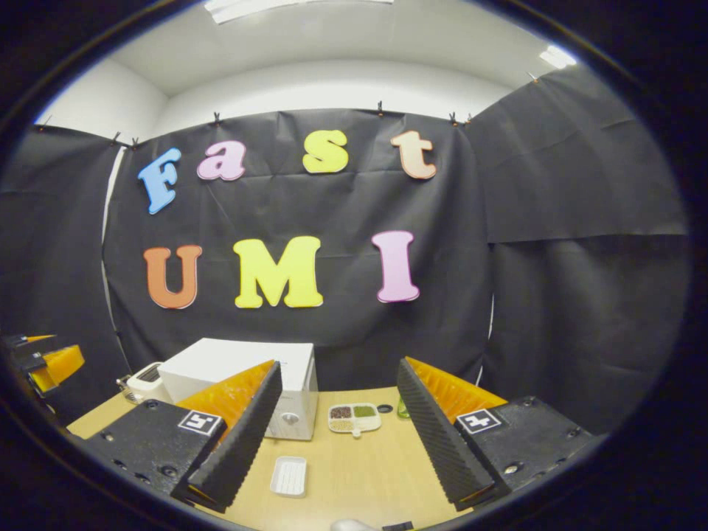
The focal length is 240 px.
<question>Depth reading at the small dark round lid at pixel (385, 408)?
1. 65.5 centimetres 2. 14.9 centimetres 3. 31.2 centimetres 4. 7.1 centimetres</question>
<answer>1</answer>
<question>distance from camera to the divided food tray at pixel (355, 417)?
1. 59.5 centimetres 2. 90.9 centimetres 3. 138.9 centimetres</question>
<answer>1</answer>
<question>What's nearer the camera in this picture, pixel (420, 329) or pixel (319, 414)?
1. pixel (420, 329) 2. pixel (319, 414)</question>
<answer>2</answer>
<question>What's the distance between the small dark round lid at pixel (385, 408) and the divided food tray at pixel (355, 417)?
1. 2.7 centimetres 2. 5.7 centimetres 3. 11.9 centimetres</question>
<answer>3</answer>
